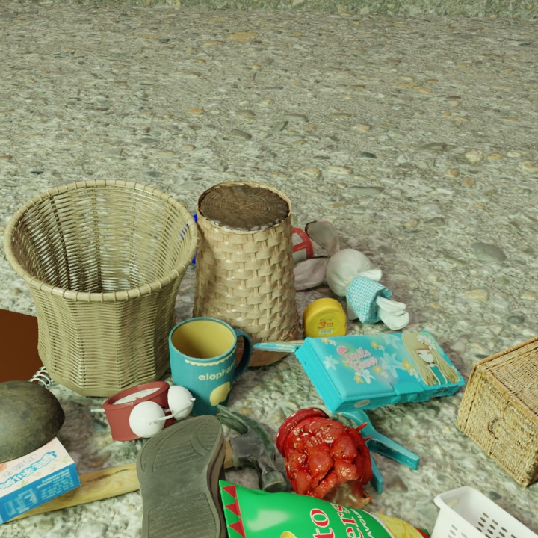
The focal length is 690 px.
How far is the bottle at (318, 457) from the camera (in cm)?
74.8
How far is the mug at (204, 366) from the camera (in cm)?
86.2
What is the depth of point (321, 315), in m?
0.962
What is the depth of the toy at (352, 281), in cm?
103.2
